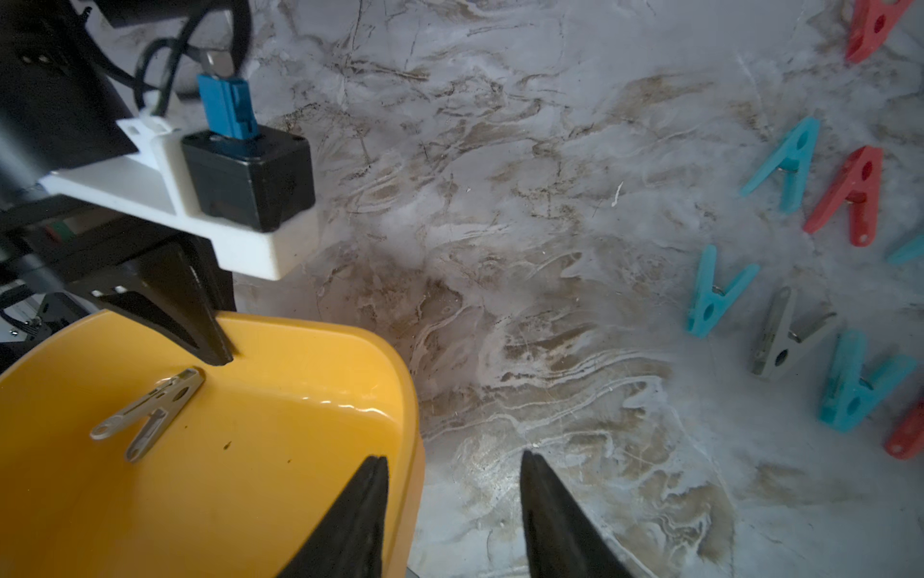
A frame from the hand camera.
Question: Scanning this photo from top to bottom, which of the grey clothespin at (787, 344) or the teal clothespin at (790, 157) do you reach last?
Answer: The grey clothespin.

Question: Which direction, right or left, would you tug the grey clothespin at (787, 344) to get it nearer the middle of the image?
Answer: Left.

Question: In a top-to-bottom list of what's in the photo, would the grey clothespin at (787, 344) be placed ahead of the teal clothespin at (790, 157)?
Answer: No.

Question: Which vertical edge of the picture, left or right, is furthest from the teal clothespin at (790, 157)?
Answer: Left.

